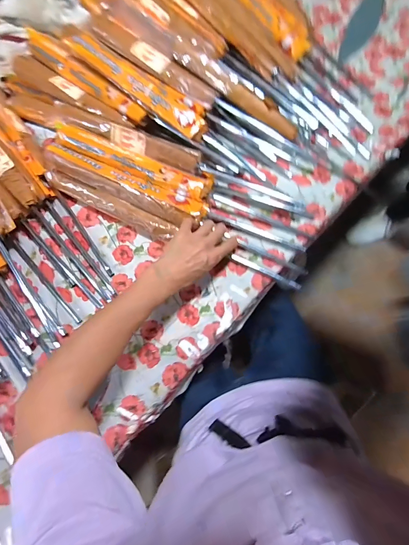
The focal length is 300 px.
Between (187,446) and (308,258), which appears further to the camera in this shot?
(308,258)

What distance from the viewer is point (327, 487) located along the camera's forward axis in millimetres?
303

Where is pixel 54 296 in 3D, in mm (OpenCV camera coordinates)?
(-279, 44, 563)

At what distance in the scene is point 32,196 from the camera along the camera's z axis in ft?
1.936

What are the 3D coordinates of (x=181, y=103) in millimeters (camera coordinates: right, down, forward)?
(-45, -329, 591)

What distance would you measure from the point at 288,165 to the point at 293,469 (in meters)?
0.540

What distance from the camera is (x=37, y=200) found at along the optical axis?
596mm

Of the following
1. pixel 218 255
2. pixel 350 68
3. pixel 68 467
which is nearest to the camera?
pixel 68 467

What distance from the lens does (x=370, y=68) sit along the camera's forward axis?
0.730 metres

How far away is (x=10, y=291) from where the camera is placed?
552 millimetres

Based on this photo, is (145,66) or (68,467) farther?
(145,66)

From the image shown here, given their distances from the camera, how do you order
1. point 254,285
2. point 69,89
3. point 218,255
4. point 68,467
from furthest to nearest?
point 69,89 > point 254,285 > point 218,255 > point 68,467

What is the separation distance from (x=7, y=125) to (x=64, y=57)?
187mm

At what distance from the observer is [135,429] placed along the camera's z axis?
1.623 feet

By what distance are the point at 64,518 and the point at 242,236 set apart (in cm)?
48.0

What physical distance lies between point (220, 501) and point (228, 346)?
10.36 inches

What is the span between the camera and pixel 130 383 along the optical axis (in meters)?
0.514

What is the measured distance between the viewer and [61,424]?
0.309 meters

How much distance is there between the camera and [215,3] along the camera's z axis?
0.687 metres

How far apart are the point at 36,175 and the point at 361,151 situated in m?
0.672

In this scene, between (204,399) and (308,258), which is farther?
(308,258)

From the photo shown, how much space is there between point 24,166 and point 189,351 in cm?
48.7

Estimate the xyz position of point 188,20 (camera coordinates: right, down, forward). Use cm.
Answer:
(-3.4, -53.0, 63.7)
